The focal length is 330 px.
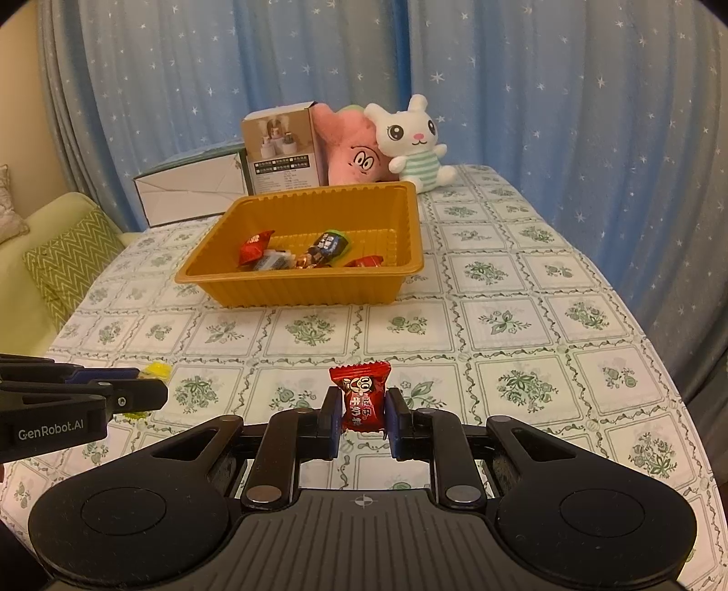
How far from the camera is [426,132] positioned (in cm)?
52.3

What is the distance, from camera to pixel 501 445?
75mm

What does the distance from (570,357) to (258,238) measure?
15.55 inches

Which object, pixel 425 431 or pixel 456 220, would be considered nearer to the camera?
pixel 425 431

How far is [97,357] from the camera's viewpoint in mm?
336

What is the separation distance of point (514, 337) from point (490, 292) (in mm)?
73

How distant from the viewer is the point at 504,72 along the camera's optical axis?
58.8 cm

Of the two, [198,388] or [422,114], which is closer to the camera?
[198,388]

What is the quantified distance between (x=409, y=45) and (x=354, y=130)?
0.919ft

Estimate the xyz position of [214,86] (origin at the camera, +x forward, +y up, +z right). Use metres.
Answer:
(0.743, 0.656, -0.428)

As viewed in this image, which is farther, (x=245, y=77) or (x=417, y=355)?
(x=245, y=77)

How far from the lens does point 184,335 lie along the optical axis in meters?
0.35

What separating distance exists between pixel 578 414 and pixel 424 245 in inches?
11.30

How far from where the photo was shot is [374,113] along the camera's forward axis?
1.730 ft

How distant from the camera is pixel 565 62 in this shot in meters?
0.51

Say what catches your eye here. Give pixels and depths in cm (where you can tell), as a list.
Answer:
- green cushion (68, 259)
- red candy (361, 396): 13.8 cm

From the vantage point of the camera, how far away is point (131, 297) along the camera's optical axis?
1.414 ft

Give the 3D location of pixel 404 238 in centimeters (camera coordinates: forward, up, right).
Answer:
(37.4, 8.5, 4.6)
